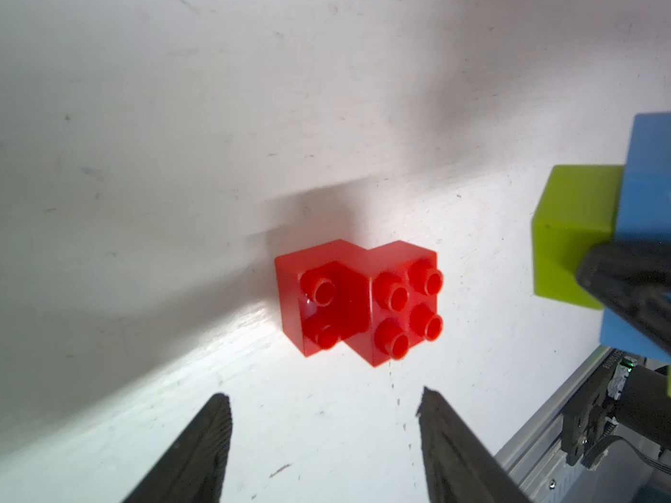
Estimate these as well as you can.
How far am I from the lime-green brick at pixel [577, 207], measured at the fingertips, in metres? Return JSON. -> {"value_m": 0.096}
